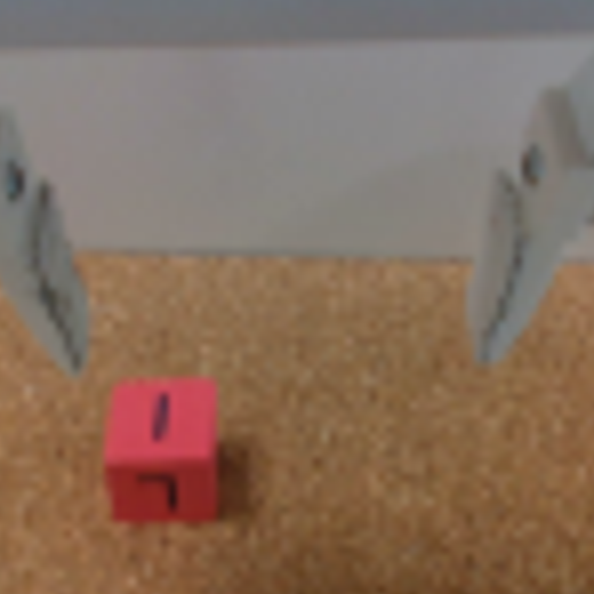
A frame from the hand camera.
Of the two, the spot at (236, 220) and the pink block @ (164, 453), the one nearest the camera is the pink block @ (164, 453).
The vector from the spot at (405, 212) to the pink block @ (164, 453) has a length of 17.1 cm.
Between the spot at (204, 533) and the spot at (373, 124), the one lying at greater depth is the spot at (373, 124).
The range from the camera to the spot at (485, 12) is 35.7 cm.
The distance separating the spot at (485, 12) and the spot at (124, 389) is roughly 21.6 cm.
Out of the spot at (124, 389) and the spot at (405, 212), closest to the camera is the spot at (124, 389).
The distance of the spot at (60, 581) from the spot at (204, 533) is about 4.8 cm.
The distance from the camera to the spot at (60, 581) is 27.2 cm.
